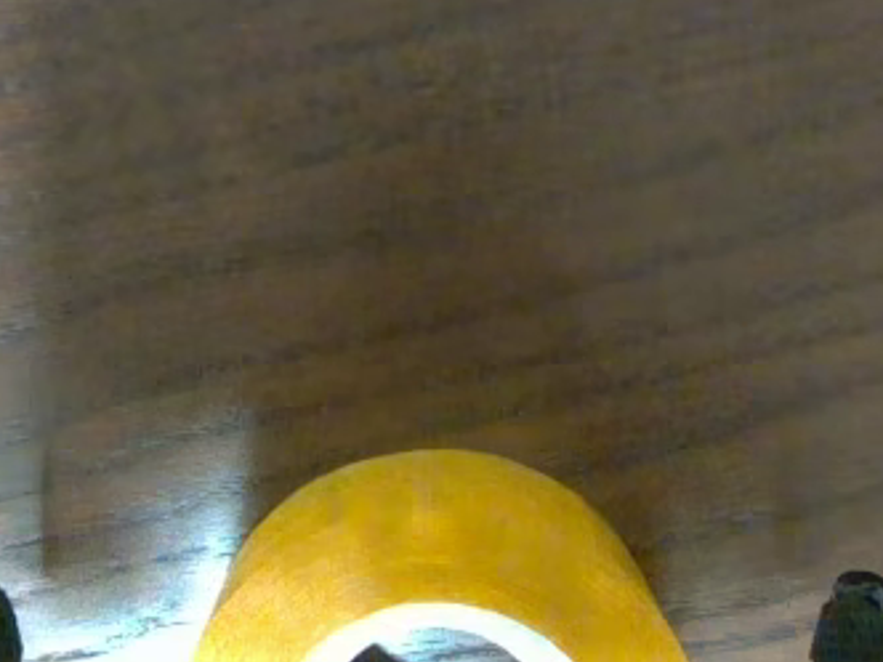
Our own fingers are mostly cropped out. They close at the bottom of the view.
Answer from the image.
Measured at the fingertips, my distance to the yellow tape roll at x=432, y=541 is 1.6 centimeters.
